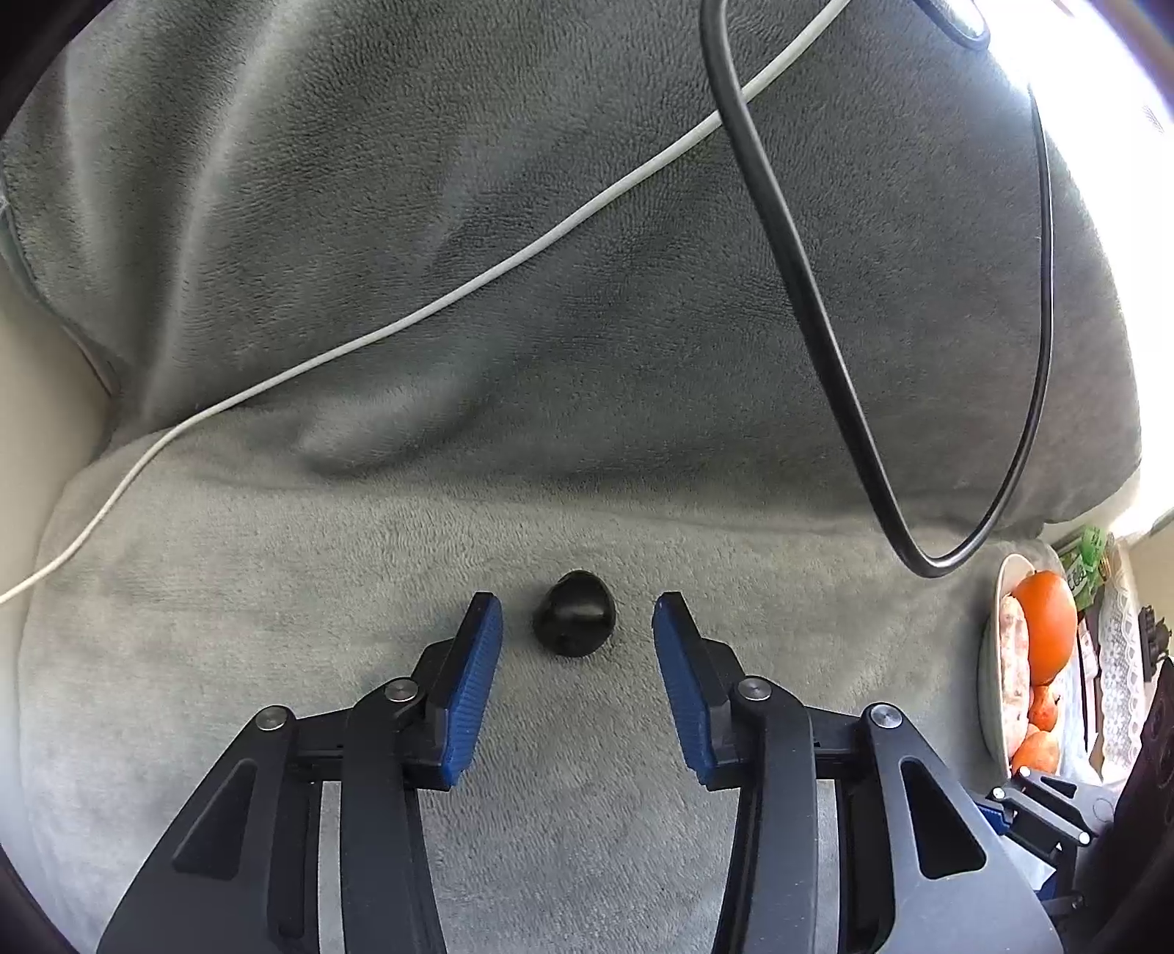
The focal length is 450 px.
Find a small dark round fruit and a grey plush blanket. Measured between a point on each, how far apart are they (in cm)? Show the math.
Small dark round fruit: at (577, 614), depth: about 11.6 cm
Grey plush blanket: at (307, 501), depth: about 12.3 cm
Difference in the image plane: about 8.9 cm
Depth difference = 12.3 - 11.6 = 0.7 cm
Total distance = sqrt(difference in the image plane^2 + depth difference^2) = sqrt(8.9^2 + 0.7^2) = 8.9 cm
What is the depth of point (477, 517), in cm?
14.1
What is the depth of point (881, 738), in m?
0.057
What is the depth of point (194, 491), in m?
0.109
